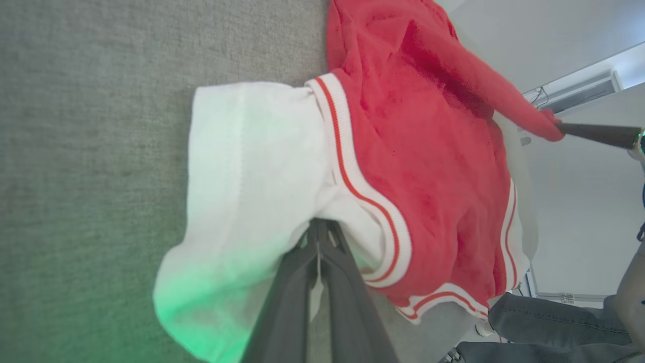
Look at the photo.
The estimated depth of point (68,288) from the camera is 6 cm.
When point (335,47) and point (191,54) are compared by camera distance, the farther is point (335,47).
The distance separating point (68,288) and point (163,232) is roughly 3 cm.
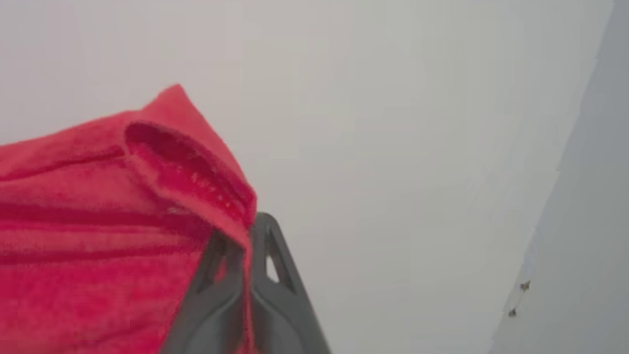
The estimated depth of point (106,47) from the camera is 26 cm.
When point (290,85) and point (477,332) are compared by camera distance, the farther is point (477,332).
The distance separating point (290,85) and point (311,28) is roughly 4 cm.
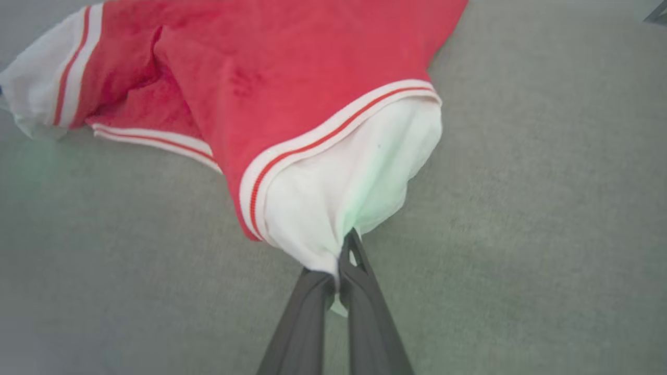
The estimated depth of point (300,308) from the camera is 7 cm.
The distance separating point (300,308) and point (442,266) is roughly 12 cm.
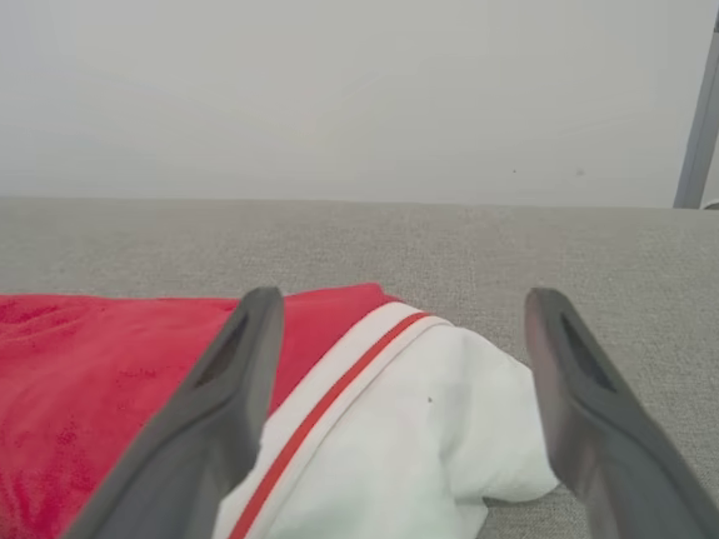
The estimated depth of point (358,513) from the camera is 18 cm.
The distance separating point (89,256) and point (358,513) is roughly 27 cm.
